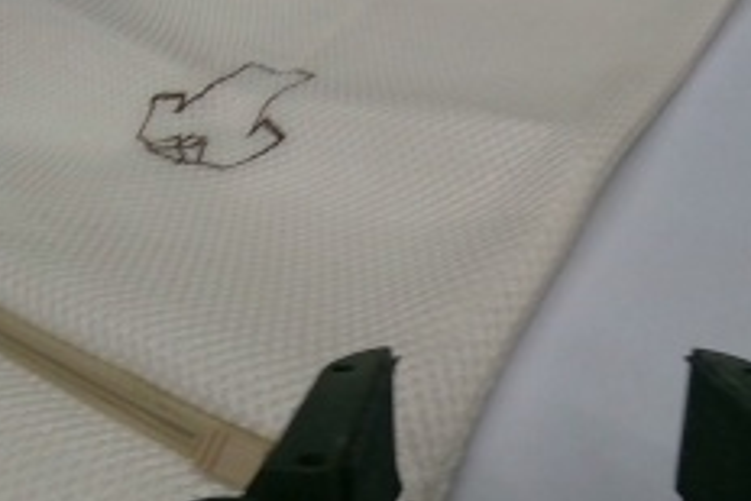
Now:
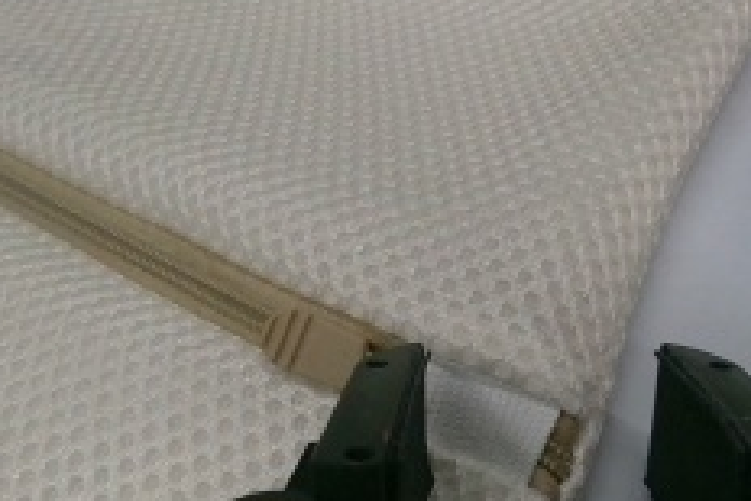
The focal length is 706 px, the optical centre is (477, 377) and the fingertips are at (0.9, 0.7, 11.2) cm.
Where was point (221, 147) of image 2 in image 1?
[173, 311]
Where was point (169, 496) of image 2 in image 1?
out of view
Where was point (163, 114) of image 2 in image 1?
[131, 286]
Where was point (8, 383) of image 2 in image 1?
out of view
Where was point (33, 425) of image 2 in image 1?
out of view
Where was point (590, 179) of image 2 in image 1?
[439, 342]
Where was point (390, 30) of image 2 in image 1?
[305, 224]
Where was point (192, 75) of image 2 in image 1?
[155, 256]
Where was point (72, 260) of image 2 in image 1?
[53, 395]
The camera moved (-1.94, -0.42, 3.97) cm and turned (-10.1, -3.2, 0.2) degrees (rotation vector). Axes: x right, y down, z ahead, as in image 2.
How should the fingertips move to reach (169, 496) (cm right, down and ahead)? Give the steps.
Same point in image 1: out of view, so can't triangulate
Depth by eye ≈ 10.4 cm
Right of the camera = (x - centre x) * depth / focal length = (169 - 477) * 10.4 / 706 = -4.5 cm
Down from the camera = (y - centre y) * depth / focal length = (496 - 377) * 10.4 / 706 = 1.8 cm
Offset = (right, down, depth) - fingertips = (-4.5, 1.8, 10.4) - (0.9, 0.7, 11.2) = (-5.4, 1.1, -0.8) cm
Would the fingertips close on that exact spot? no
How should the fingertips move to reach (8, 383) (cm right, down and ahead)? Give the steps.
Same point in image 1: out of view, so can't triangulate
Depth by eye ≈ 12.1 cm
Right of the camera = (x - centre x) * depth / focal length = (8 - 477) * 12.1 / 706 = -8.0 cm
Down from the camera = (y - centre y) * depth / focal length = (383 - 377) * 12.1 / 706 = 0.1 cm
Offset = (right, down, depth) - fingertips = (-8.0, 0.1, 12.1) - (0.9, 0.7, 11.2) = (-8.9, -0.6, 0.9) cm
Would the fingertips close on that exact spot? no
